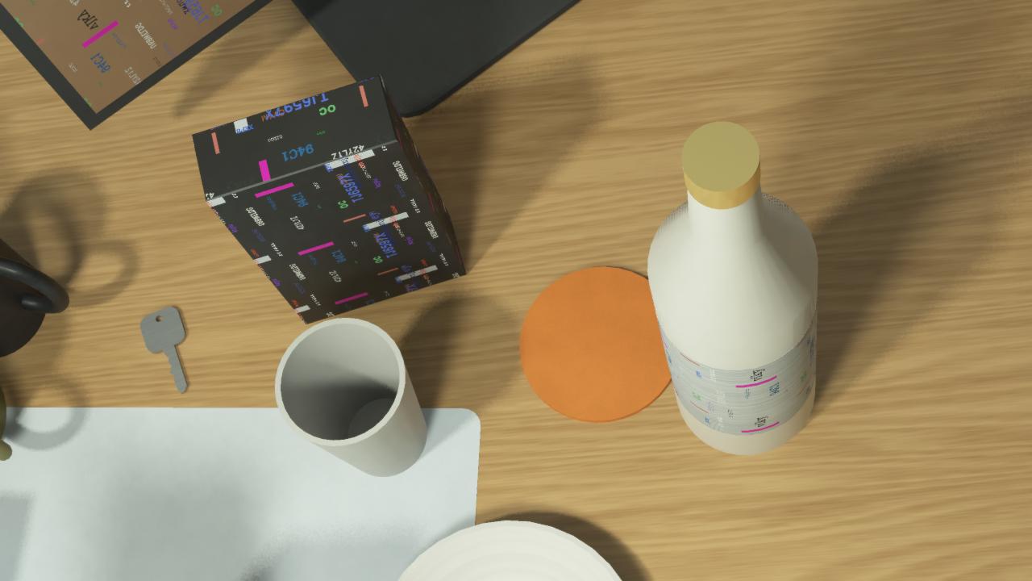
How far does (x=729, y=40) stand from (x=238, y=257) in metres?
0.319

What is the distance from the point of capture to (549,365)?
3.118 feet

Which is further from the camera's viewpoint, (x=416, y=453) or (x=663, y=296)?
(x=416, y=453)

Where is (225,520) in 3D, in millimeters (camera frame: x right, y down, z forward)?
(-163, 129, 952)

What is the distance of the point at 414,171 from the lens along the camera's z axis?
0.850 meters

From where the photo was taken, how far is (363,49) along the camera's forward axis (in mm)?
1034

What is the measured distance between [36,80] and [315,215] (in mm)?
308

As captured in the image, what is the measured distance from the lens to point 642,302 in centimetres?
95.5

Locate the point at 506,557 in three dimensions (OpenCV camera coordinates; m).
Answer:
(-0.005, 0.142, 0.906)

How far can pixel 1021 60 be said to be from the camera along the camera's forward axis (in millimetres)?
975

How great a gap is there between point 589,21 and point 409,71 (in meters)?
0.114

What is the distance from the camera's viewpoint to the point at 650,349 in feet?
3.097

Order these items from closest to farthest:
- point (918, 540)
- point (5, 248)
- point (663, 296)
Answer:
point (663, 296) < point (918, 540) < point (5, 248)

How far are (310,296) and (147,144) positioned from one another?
174 millimetres

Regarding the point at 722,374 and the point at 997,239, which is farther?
the point at 997,239

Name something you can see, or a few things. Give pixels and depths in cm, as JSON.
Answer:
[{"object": "cup", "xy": [352, 396], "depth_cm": 94.4}, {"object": "bottle", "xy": [736, 298], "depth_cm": 72.6}]

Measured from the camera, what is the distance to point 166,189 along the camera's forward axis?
103.3 cm

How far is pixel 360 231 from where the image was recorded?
2.932 ft
